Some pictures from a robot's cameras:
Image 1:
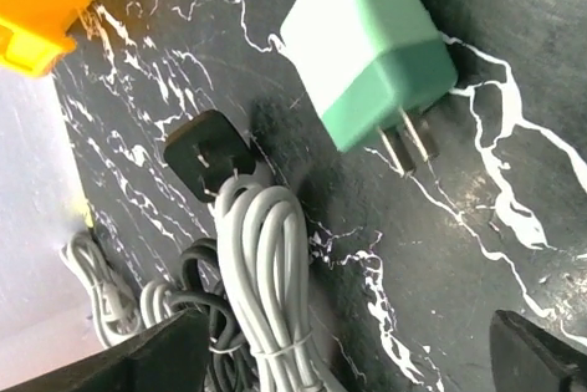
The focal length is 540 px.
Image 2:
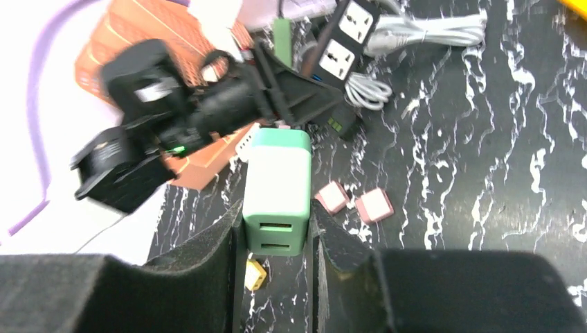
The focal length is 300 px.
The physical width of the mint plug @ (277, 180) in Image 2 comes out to 27 mm.
